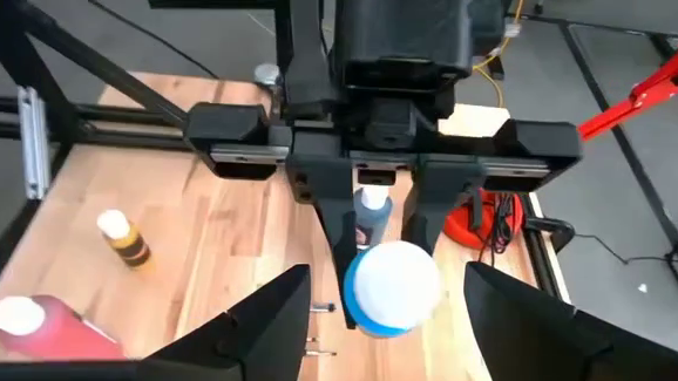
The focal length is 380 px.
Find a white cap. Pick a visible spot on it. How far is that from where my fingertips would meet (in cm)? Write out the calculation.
Where the fingertips would meet: pixel (395, 276), depth ≈ 10.9 cm
White cap: pixel (18, 314), depth ≈ 30.7 cm
Ahead = object depth - fingertip depth = 30.7 - 10.9 = 19.8 cm
Right of the fingertips ≈ -28.9 cm
Down from the fingertips ≈ 6.6 cm
Total distance = sqrt(ahead^2 + right^2 + down^2) = sqrt(19.8^2 + (-28.9)^2 + 6.6^2) = 35.6 cm
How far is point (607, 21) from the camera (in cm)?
282.9
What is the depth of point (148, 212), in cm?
55.2
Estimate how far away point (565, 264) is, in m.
1.585
